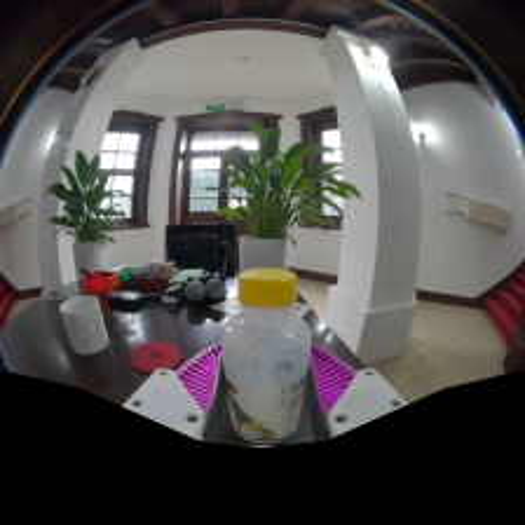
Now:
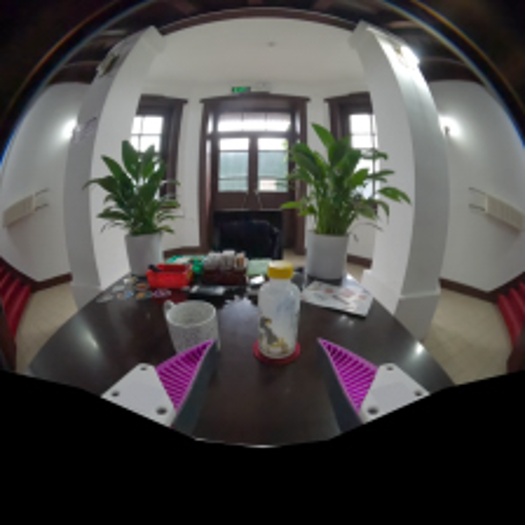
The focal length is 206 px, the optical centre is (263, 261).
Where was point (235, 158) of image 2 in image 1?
[207, 177]
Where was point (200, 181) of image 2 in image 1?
[170, 200]
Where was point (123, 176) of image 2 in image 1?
[74, 185]
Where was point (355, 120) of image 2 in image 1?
[327, 136]
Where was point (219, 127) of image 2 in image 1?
[192, 146]
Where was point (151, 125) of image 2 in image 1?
[127, 142]
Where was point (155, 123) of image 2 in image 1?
[132, 140]
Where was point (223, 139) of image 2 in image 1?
[196, 158]
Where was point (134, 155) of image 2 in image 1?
[85, 165]
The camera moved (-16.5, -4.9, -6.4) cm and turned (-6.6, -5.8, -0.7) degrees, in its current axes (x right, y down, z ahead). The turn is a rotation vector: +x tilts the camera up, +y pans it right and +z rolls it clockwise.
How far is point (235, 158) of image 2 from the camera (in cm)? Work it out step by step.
In image 1: (207, 177)
Lens distortion: too large to triangulate
Depth ~ 343.9 cm
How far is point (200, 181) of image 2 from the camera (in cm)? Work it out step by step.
In image 1: (170, 200)
Lens distortion: too large to triangulate
Depth ~ 320.3 cm
